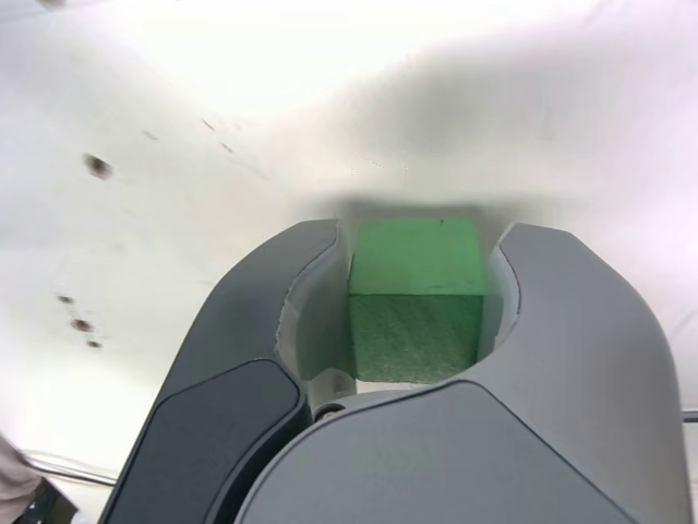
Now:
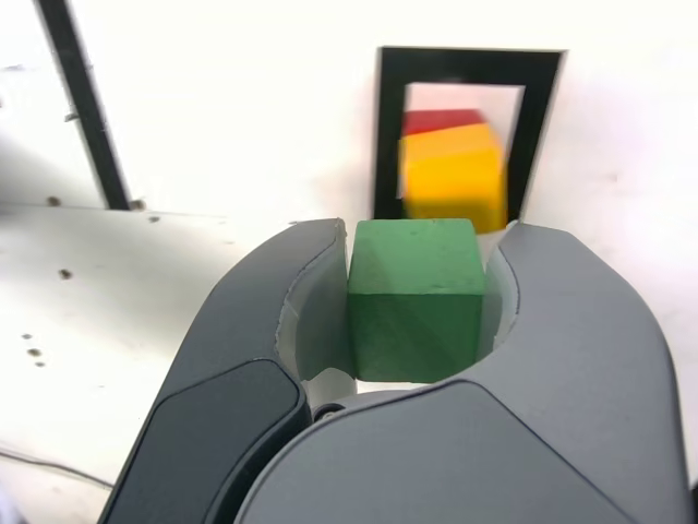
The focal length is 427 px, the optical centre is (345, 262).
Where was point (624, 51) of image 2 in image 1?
out of view
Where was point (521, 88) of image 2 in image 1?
out of view
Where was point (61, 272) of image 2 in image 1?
[90, 162]
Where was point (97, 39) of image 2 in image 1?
out of view
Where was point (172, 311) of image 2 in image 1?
[290, 209]
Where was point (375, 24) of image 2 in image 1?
out of view
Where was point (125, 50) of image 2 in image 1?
out of view
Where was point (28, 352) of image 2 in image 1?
[74, 325]
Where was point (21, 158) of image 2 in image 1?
out of view
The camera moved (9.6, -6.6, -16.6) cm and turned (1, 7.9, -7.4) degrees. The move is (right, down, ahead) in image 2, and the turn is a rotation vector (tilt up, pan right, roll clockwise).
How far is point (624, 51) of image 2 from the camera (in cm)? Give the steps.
Match in image 1: out of view, so can't triangulate
Estimated depth ≈ 21.8 cm
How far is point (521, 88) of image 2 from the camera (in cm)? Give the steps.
Match in image 1: out of view, so can't triangulate
Estimated depth ≈ 23.3 cm
